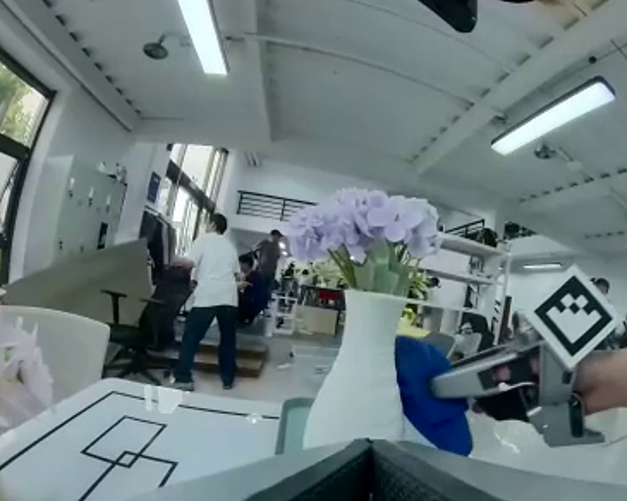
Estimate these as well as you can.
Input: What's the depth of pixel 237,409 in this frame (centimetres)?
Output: The camera is 35.7 centimetres from pixel 237,409.
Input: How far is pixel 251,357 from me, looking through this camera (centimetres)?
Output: About 280.4 centimetres from the camera.
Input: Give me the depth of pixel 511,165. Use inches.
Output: I'd estimate 105.9 inches.
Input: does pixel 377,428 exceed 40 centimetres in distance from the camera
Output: no
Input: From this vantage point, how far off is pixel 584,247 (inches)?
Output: Pixel 584,247 sits about 134.6 inches away.
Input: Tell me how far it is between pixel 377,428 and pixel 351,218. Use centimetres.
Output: Somewhere around 18.8 centimetres.
